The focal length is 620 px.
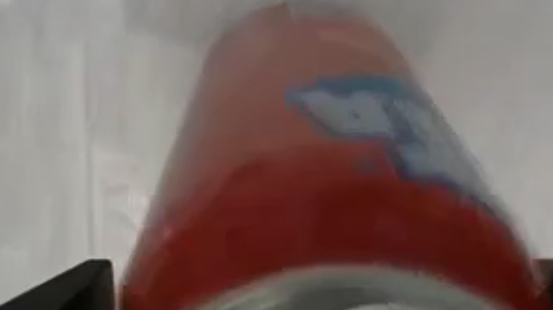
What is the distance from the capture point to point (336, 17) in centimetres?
17.3

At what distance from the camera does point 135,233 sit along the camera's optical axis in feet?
0.686

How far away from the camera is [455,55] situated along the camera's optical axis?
18.4 cm

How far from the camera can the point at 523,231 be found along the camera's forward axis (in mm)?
211

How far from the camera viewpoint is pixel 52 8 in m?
0.176

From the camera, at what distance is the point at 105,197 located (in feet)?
0.666

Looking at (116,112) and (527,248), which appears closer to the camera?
(116,112)

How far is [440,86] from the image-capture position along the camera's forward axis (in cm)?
18.8

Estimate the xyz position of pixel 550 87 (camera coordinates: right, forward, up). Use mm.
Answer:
(83, 189, 20)

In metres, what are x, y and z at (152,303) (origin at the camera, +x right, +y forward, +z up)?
(-0.017, 0.082, -0.020)

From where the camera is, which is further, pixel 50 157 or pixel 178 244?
pixel 50 157

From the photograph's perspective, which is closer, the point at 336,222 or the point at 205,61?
the point at 336,222

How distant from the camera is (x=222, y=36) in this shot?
17.8cm

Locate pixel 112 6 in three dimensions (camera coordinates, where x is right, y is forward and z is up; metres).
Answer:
(-0.047, 0.176, 0.043)

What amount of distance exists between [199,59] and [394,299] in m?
0.122

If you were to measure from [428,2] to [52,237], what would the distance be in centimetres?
14.5

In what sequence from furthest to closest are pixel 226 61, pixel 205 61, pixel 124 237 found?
pixel 124 237
pixel 205 61
pixel 226 61

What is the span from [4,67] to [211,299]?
0.452 feet

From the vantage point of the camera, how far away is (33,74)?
18.5 centimetres

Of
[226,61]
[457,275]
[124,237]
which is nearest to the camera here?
[457,275]

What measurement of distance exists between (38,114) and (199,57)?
0.055m

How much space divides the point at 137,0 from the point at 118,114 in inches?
1.42
